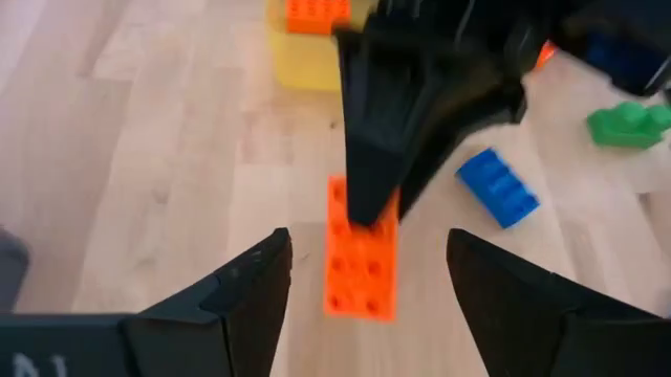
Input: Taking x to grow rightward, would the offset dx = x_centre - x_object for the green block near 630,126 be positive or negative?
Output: Negative.
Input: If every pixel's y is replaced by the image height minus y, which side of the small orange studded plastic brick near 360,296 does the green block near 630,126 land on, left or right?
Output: Right.
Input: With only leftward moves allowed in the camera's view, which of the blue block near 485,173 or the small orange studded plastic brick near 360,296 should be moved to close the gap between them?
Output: The blue block.
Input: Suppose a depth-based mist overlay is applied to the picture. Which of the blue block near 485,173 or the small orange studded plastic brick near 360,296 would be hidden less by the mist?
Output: The small orange studded plastic brick.
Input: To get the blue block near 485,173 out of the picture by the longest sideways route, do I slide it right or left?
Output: Left.
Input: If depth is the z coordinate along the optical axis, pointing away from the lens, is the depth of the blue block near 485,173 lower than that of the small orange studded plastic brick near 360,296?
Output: No.
